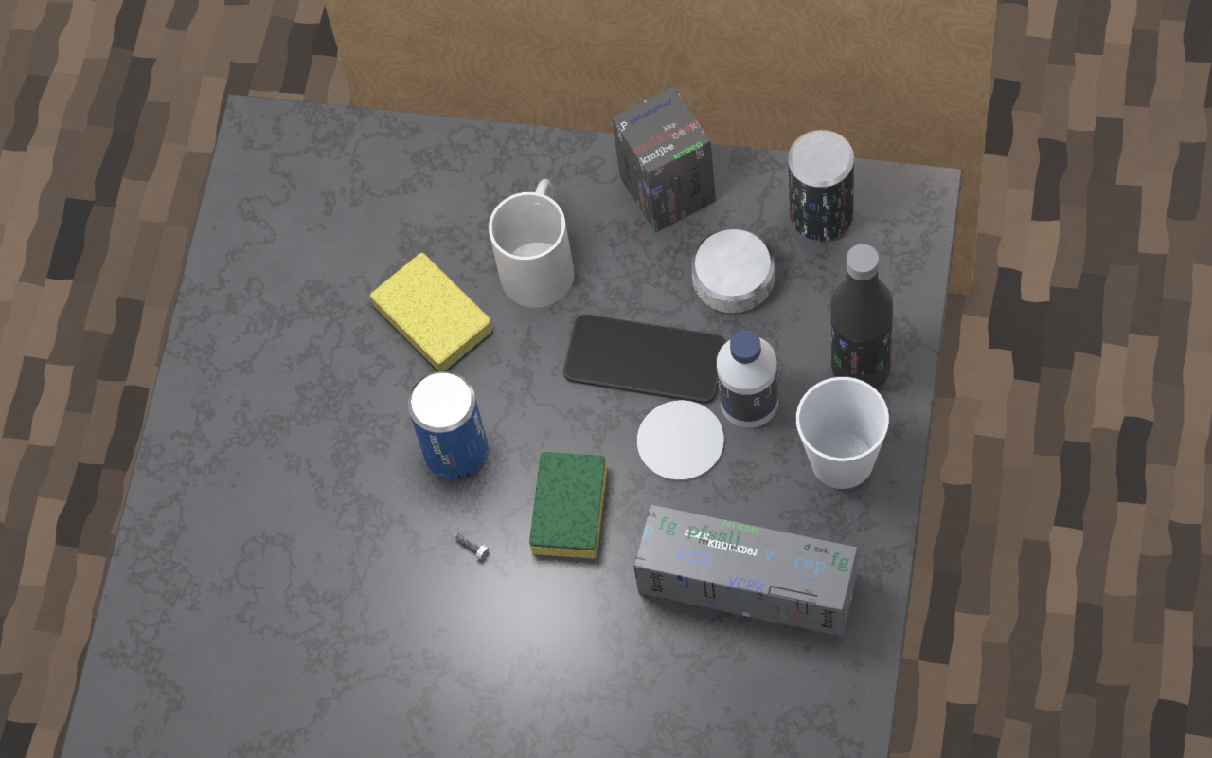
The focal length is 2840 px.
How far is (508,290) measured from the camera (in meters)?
2.928

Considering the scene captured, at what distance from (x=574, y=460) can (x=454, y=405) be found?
5.71 inches

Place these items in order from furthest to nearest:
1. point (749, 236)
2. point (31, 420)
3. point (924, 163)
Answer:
point (31, 420)
point (924, 163)
point (749, 236)

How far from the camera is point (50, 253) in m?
4.043

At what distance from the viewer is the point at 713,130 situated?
361.4 cm

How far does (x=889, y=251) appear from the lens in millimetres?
2936

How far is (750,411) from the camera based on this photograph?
9.274ft

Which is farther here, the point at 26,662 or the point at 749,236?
the point at 26,662

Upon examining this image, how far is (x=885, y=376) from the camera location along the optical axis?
286.4 centimetres

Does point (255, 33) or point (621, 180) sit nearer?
point (621, 180)

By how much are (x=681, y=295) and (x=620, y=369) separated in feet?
0.351

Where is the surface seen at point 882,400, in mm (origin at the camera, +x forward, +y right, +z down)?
(2755, 268, 21)

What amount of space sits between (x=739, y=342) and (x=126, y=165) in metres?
1.594

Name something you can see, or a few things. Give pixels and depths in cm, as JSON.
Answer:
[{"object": "bottle", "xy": [747, 380], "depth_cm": 277.5}]

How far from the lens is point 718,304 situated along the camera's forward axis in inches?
114.31

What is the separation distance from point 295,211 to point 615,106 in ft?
2.303

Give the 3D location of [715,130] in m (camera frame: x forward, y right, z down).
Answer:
(3.613, 0.139, -0.316)

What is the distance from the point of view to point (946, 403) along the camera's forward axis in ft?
12.585
